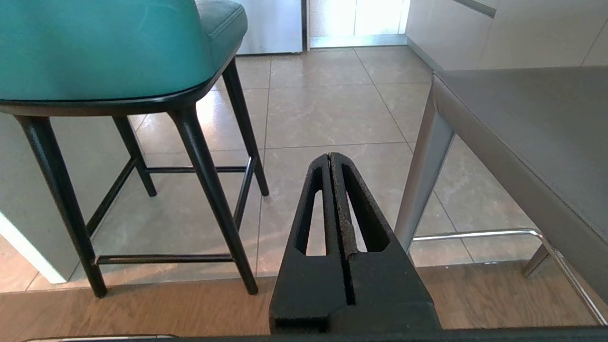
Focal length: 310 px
**What's the as-the-crow-flies distance from the grey stool near (x=527, y=124) to the spot at pixel (x=468, y=76)?**
Around 13.4 centimetres.

**What's the as-the-crow-flies distance from the teal stool near (x=109, y=47) to the spot at pixel (x=536, y=62)?**
Around 126.6 centimetres.

**What's the as-the-crow-flies distance from the spot at pixel (x=401, y=21) to the spot at pixel (x=117, y=18)?**
Around 223.5 centimetres.

**What's the as-the-crow-flies distance from the spot at pixel (x=413, y=129) to the spot at pixel (x=19, y=188)?**
Around 139.3 centimetres.

**Along the viewing direction, how far away is the teal stool near (x=109, y=47)?**
The teal stool near (x=109, y=47) sits about 38.7 centimetres away.

